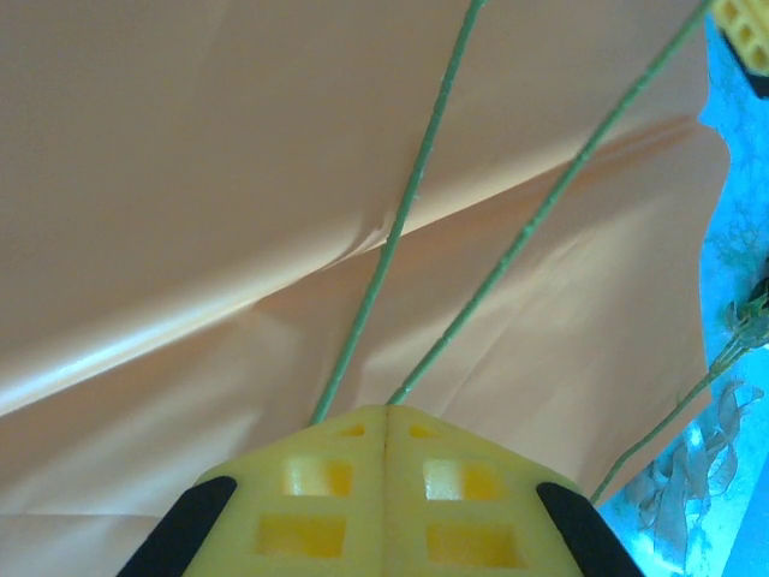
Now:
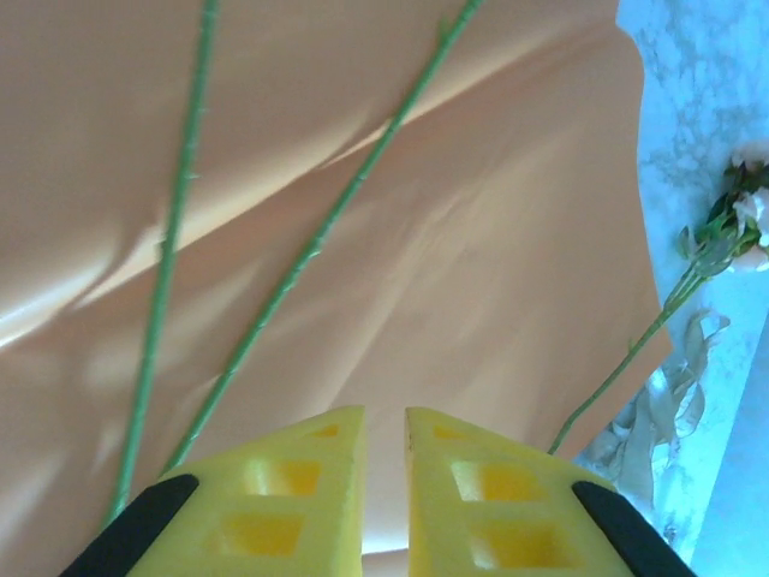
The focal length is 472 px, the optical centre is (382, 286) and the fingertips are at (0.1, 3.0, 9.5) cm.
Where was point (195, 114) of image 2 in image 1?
[424, 148]
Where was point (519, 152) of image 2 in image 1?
[613, 216]
